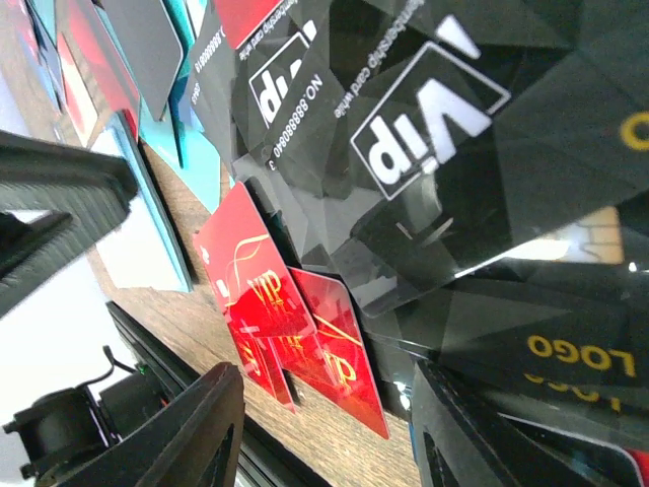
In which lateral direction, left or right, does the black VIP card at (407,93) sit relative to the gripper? Right
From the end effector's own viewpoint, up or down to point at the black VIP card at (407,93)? Up
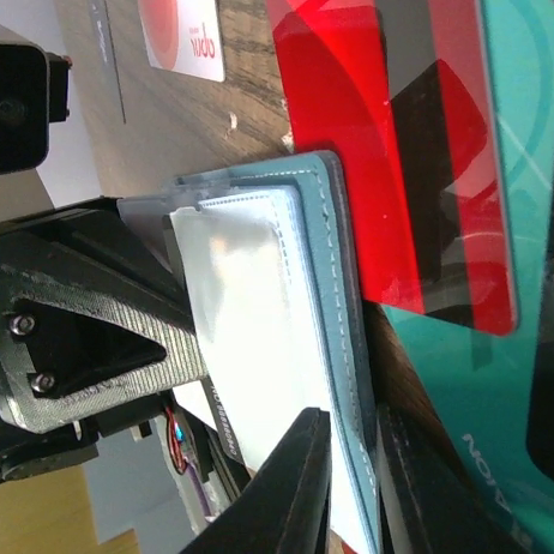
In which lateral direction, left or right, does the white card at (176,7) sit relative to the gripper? Left
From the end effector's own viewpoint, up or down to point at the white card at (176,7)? Up
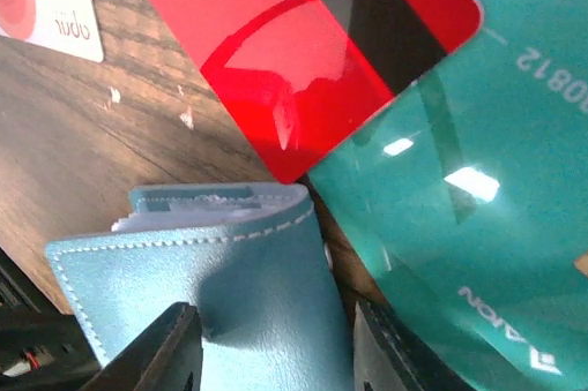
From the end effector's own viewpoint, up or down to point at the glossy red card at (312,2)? Up
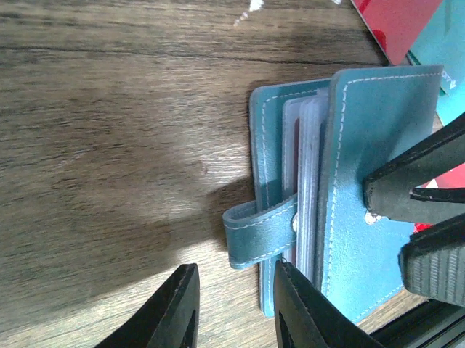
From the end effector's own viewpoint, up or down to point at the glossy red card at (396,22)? Up
